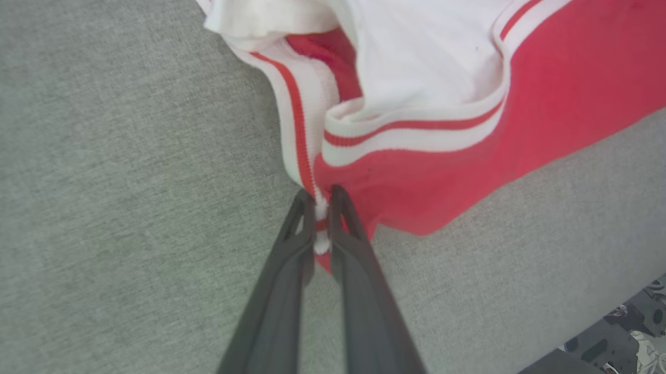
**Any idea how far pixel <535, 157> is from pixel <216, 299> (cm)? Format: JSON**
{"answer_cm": 16.6}

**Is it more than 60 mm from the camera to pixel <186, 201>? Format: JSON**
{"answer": true}

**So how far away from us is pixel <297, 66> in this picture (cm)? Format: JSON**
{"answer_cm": 10.5}

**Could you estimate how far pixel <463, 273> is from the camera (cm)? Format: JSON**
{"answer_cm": 15.1}

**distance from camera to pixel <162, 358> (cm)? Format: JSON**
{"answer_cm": 12.4}

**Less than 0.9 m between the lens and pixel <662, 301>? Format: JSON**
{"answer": true}

